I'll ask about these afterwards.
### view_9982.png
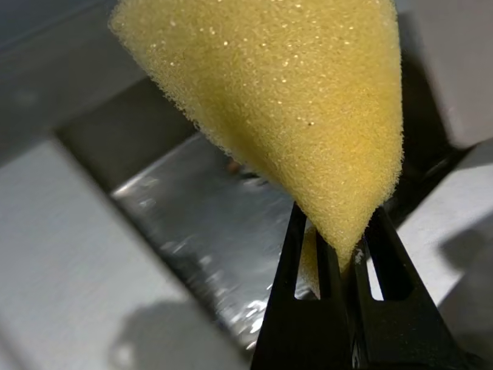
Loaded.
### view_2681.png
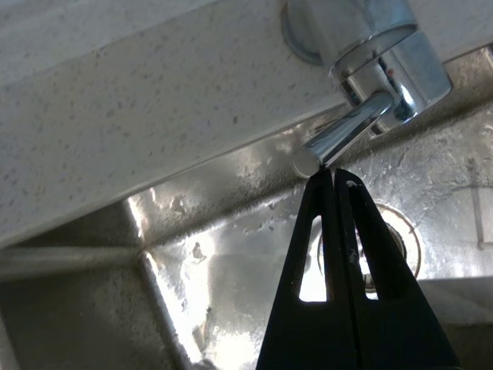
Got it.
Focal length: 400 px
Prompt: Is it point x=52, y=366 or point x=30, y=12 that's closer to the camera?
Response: point x=30, y=12

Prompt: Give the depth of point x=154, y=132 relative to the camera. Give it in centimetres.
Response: 23.0

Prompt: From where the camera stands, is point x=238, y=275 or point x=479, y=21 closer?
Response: point x=479, y=21

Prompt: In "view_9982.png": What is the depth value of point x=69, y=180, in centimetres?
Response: 51.1

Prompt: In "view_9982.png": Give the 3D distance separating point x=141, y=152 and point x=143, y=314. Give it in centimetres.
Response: 34.7

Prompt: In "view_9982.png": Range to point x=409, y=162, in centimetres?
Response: 76.3

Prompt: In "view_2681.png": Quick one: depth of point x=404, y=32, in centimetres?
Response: 15.6

